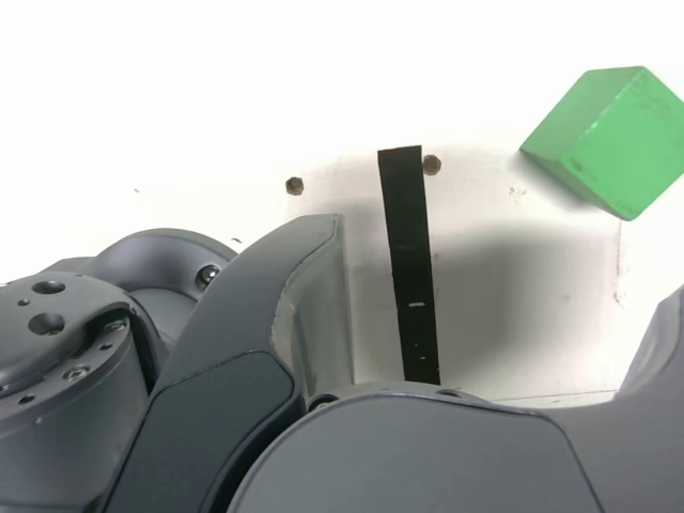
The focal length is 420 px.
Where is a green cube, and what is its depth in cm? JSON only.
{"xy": [609, 140], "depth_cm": 14.7}
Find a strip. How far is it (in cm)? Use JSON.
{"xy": [408, 268], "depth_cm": 21.2}
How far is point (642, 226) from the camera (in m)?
0.199
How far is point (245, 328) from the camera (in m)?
0.079
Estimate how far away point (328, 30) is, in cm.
17.2
